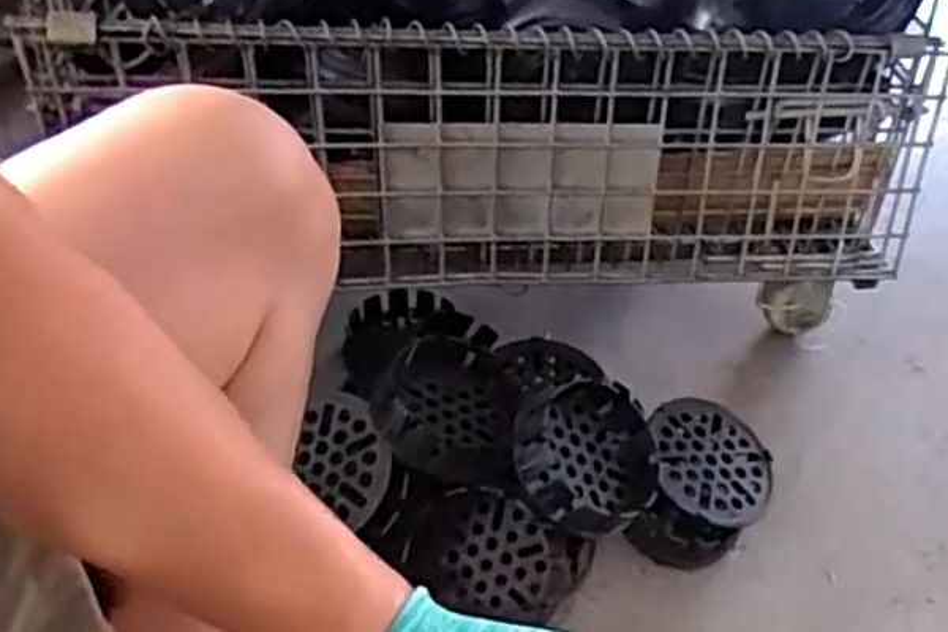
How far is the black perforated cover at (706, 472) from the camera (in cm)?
92.2
